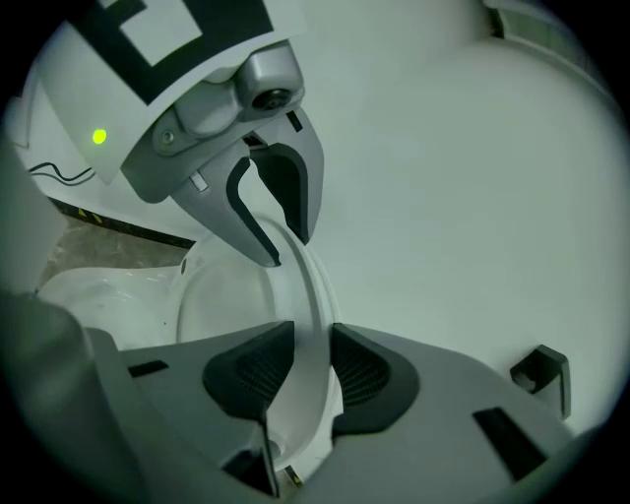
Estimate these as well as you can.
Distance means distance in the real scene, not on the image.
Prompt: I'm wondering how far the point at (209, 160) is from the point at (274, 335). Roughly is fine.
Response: 10 cm

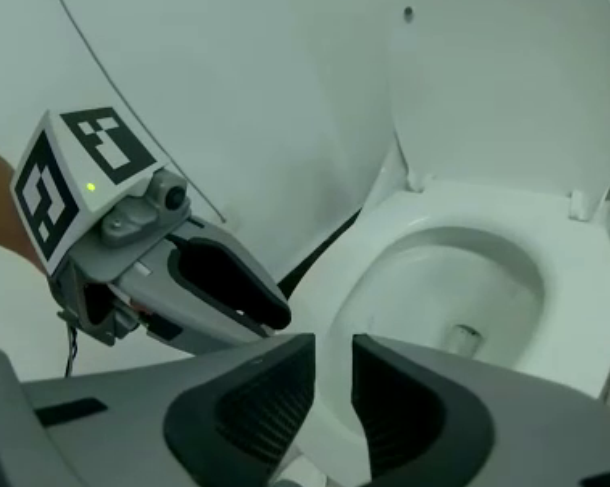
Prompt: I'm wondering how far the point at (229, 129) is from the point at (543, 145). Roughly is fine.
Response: 78 cm

